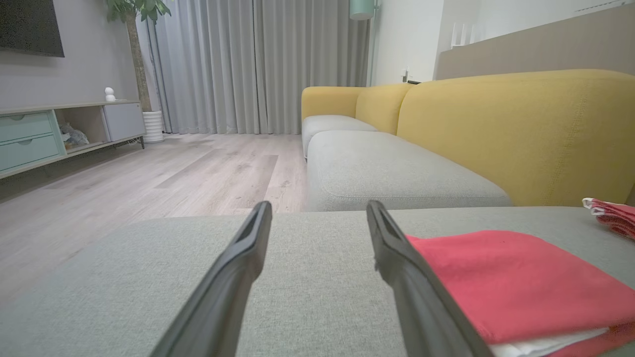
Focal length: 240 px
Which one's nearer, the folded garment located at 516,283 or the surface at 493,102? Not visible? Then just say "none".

the folded garment located at 516,283

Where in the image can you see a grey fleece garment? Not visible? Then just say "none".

none

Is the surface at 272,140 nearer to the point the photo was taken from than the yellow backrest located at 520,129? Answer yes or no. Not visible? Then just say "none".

no

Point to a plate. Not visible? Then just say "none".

none

